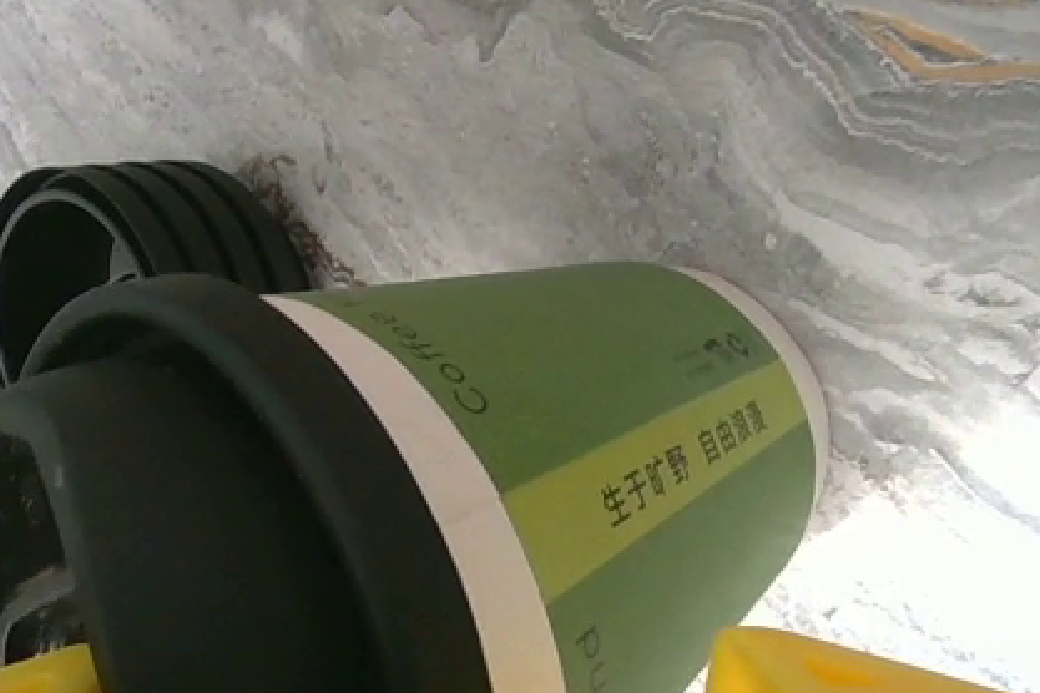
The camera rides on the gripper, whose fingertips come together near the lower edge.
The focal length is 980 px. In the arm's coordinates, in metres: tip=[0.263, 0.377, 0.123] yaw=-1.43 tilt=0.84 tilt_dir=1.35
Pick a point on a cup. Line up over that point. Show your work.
Cup: pixel (609, 437)
Going straight down, the gripper lands at: (663, 550)
Error right in the image ≈ -0.001 m
Error up in the image ≈ 0.017 m
Image right, in the arm's axes = (cos(yaw), sin(yaw)) = (cos(-1.43), sin(-1.43)) = (0.140, -0.990)
Image up, in the arm's axes = (-sin(yaw), cos(yaw)) = (0.990, 0.140)
Move = error right · image right + error up · image up = -0.001 · (0.140, -0.990) + 0.017 · (0.990, 0.140) = (0.017, 0.003) m
Goal = tip + move = (0.263, 0.377) + (0.017, 0.003) = (0.280, 0.380) m
Distance to move = √(0.017² + 0.003²) = 0.017 m
Already lined up (within 0.02 m)? 0.017 < 0.02, so yes
